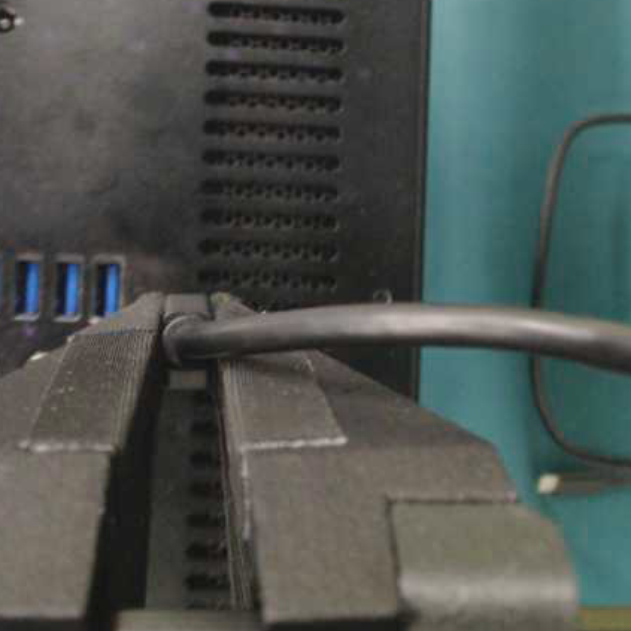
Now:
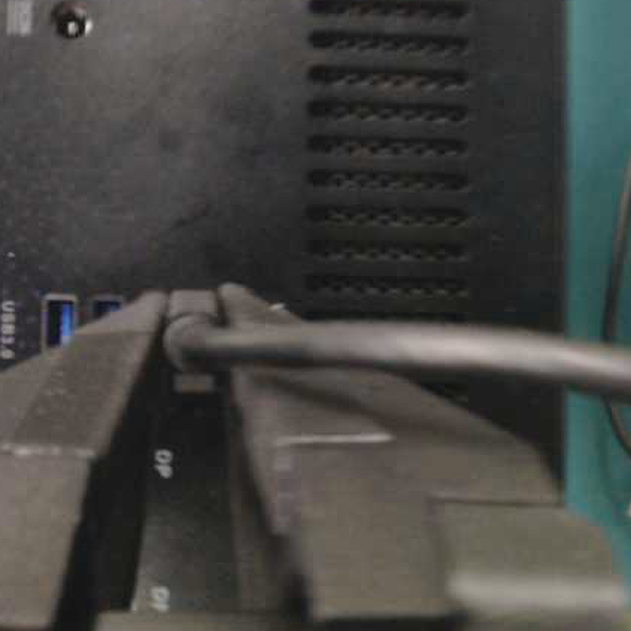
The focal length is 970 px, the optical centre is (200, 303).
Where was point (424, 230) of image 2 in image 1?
[303, 204]
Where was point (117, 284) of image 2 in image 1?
[35, 244]
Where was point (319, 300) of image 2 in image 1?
[211, 262]
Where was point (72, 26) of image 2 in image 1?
[3, 22]
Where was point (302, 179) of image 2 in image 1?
[198, 158]
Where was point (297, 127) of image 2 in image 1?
[195, 113]
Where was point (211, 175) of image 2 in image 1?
[119, 152]
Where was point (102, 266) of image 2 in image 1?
[23, 228]
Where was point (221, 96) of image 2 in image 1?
[130, 85]
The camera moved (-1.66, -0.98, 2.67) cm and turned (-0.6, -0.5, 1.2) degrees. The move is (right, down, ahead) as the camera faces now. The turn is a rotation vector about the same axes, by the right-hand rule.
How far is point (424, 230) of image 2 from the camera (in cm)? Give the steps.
Match in image 1: (303, 204)
Lens distortion: small
Corrected for the turn = (303, 204) rotated by (0.6, 0.5, -1.2) degrees = (309, 191)
Disparity in x = 309 - 424 = -115 px
Pixels from centre = 309 - 200 = 109 px
Depth = (focal length · move right - pixels from centre · move ahead) / disparity = (970 · (-1.66) - 109 · 2.67) / (-115) = (-1610.2 - 291.03) / (-115) = -1901.23 / (-115) = 16.5 cm
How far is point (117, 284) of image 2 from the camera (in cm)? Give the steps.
Match in image 1: (35, 244)
Lens distortion: small
Corrected for the turn = (35, 244) rotated by (0.6, 0.5, -1.2) degrees = (42, 237)
Disparity in x = 42 - 117 = -75 px
Pixels from centre = 42 - 200 = -158 px
Depth = (focal length · move right - pixels from centre · move ahead) / disparity = (970 · (-1.66) - (-158) · 2.67) / (-75) = (-1610.2 - (-421.86)) / (-75) = -1188.34 / (-75) = 15.8 cm
